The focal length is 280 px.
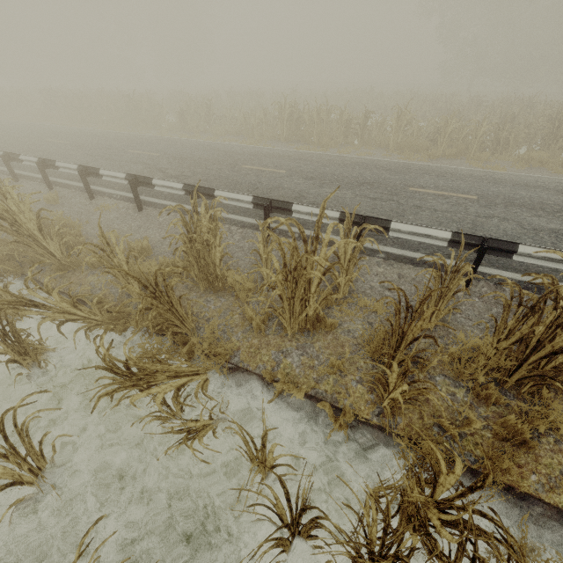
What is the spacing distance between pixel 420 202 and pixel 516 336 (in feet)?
17.2

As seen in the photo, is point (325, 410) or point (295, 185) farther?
point (295, 185)

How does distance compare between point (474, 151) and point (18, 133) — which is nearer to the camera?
point (474, 151)

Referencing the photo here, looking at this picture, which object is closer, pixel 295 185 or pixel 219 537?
pixel 219 537

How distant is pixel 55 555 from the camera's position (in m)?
2.93

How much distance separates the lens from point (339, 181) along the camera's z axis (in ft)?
29.4

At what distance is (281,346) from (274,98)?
27174 millimetres

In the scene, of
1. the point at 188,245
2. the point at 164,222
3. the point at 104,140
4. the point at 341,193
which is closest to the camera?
the point at 188,245

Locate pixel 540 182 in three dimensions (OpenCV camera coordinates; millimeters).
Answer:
(8268, -3159, 8984)

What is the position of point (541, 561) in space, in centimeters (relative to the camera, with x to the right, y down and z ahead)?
(246, 266, 267)

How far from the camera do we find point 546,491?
111 inches

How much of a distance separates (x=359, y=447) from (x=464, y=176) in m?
9.73

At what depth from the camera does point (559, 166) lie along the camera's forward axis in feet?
36.6

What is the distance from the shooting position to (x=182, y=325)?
13.7 ft

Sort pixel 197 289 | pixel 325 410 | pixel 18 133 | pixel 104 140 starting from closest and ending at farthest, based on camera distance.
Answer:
pixel 325 410
pixel 197 289
pixel 104 140
pixel 18 133

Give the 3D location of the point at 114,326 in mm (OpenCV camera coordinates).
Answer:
(-2762, 751, 4664)

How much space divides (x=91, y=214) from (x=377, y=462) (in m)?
8.76

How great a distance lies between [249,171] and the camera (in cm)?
993

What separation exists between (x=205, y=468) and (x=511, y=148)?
1689 cm
